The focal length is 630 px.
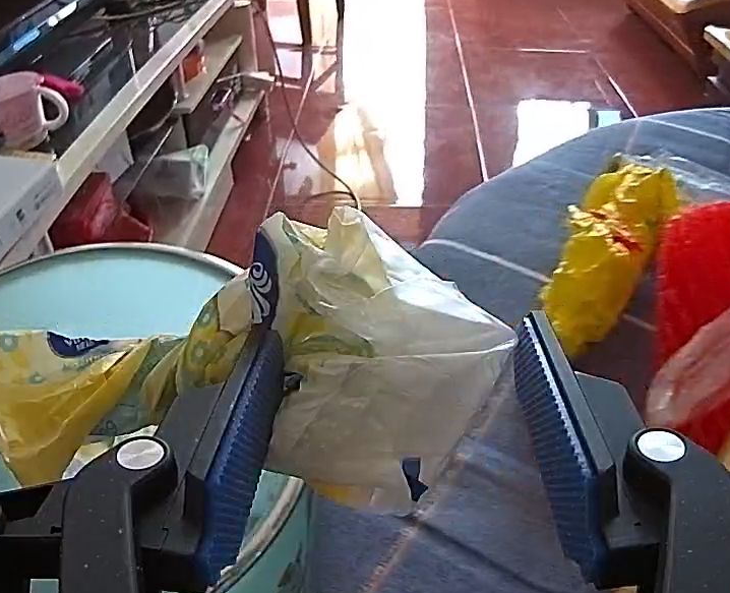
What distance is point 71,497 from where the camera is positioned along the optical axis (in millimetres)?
70

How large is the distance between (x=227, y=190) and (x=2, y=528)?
138.0 centimetres

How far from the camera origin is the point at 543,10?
2.513 m

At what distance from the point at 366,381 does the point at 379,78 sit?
6.588 feet

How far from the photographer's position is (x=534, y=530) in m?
0.185

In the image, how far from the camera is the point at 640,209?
0.781ft

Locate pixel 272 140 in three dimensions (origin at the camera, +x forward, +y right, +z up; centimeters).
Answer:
(169.0, -25.7, 42.5)

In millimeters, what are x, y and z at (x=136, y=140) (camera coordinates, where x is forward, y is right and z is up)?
(1062, -416, 268)

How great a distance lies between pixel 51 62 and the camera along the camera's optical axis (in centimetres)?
97.4

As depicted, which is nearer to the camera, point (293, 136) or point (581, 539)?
point (581, 539)

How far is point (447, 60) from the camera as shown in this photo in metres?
2.084

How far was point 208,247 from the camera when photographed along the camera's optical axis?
4.313 feet

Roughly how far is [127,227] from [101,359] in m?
0.905

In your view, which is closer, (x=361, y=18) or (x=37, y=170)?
(x=37, y=170)

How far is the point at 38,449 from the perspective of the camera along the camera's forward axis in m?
0.141

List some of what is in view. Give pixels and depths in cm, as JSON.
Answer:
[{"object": "crumpled yellow-and-white plastic bag", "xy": [349, 357], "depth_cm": 11.6}, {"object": "pink mug", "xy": [19, 110], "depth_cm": 70.7}, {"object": "red wrapper", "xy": [706, 283], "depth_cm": 18.5}, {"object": "yellow wrapper", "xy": [614, 242], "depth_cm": 22.3}]

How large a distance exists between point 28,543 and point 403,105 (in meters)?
1.881
